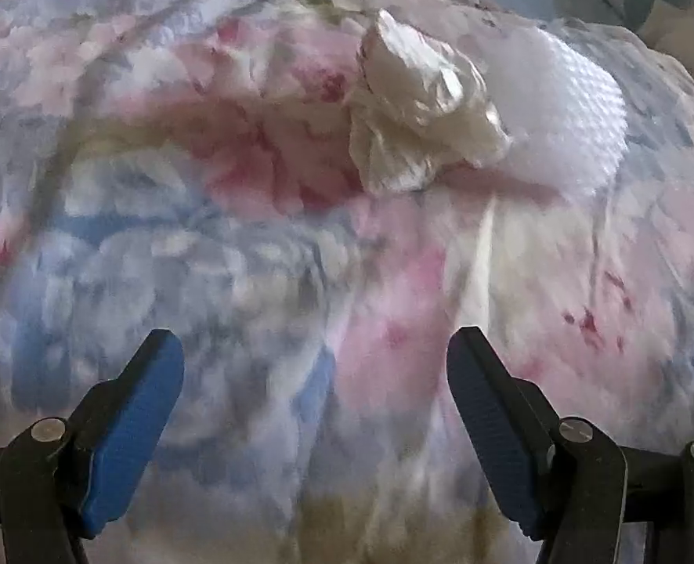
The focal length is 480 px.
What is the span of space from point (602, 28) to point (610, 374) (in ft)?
1.36

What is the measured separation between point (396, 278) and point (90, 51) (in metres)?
0.21

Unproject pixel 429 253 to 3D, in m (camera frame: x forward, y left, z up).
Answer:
(0.184, -0.032, 0.011)

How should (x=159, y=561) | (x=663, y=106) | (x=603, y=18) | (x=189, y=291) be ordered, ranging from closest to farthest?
(x=159, y=561) < (x=189, y=291) < (x=663, y=106) < (x=603, y=18)

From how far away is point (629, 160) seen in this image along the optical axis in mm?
237

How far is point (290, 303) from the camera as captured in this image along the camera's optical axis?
166 millimetres

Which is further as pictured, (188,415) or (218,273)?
(218,273)

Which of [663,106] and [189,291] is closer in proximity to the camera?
[189,291]

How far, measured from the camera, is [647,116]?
10.47 inches

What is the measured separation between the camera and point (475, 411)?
0.10 m

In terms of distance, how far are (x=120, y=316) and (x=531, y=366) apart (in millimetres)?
145

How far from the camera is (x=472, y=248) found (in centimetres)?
18.9

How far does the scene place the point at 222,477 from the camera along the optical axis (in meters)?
0.13

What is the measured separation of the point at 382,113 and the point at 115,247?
114 millimetres

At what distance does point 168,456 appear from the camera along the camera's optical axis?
0.436 ft

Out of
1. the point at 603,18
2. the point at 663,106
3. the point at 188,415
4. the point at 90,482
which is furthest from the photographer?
the point at 603,18

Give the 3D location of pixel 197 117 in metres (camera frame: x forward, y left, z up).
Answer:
(0.204, 0.068, 0.074)

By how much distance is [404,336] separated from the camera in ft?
0.54

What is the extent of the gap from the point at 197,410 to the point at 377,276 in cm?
7.8

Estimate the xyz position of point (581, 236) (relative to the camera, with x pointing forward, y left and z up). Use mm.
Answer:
(201, -107, 17)

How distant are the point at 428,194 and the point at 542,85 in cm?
6.8

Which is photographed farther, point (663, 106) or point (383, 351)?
point (663, 106)

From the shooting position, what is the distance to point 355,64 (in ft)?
0.79
